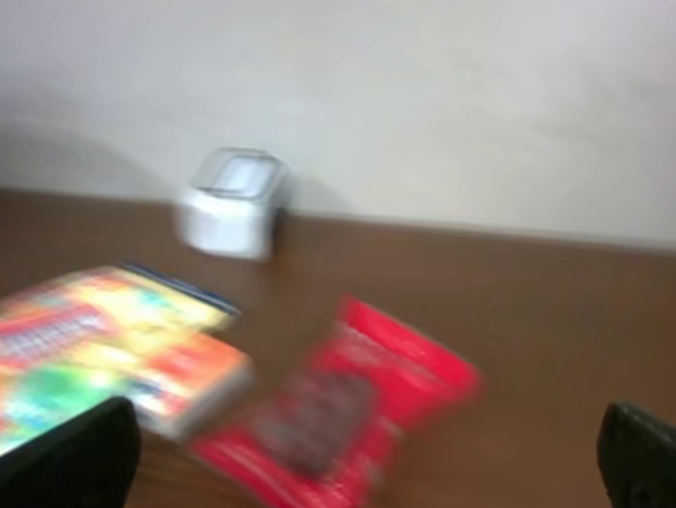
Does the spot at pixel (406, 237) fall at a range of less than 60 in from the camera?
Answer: yes
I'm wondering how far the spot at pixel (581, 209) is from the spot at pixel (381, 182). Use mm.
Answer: approx. 254 mm
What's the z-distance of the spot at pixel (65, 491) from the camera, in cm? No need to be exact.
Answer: approx. 8 cm
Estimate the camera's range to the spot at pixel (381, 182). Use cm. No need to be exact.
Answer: approx. 62 cm
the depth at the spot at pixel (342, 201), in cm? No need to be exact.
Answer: approx. 65 cm
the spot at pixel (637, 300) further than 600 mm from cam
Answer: no
